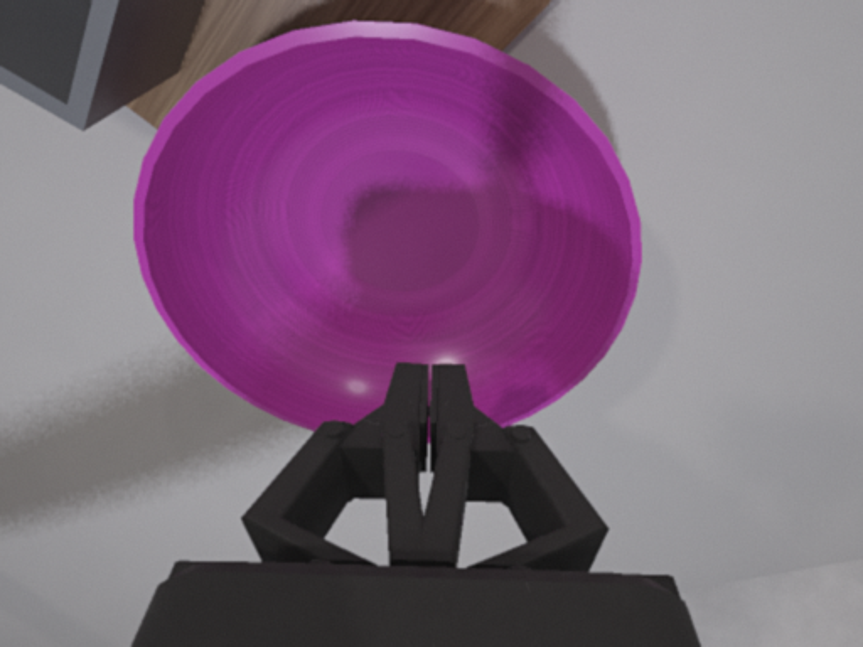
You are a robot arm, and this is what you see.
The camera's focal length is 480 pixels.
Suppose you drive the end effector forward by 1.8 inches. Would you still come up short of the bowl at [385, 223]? yes
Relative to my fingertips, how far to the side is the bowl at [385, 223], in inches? It's 0.9 inches left.
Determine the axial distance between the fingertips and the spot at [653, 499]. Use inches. 3.9 inches more.
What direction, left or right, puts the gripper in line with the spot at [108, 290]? left
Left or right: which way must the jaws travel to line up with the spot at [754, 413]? I'm going with right.
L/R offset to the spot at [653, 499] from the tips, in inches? For the spot at [653, 499]: 6.4 inches right.
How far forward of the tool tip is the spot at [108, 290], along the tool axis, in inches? 3.5 inches ahead.
